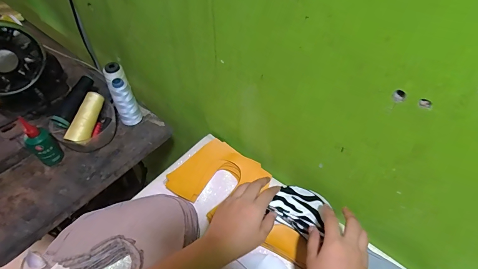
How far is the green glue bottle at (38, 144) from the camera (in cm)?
57.0
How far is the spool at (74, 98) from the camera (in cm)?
61.0
